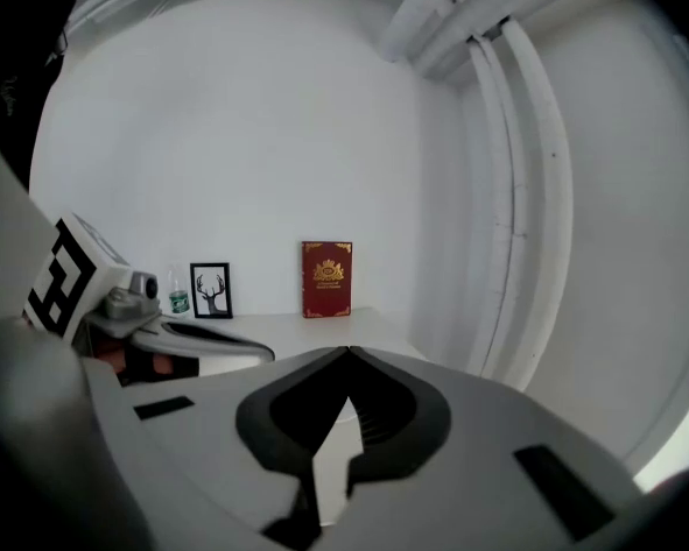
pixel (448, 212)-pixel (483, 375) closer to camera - Pixel (483, 375)
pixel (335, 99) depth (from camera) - 49.1 centimetres
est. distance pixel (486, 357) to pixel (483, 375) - 8.2 centimetres
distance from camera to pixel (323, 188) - 57.2 centimetres
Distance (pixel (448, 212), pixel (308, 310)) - 74.0 centimetres
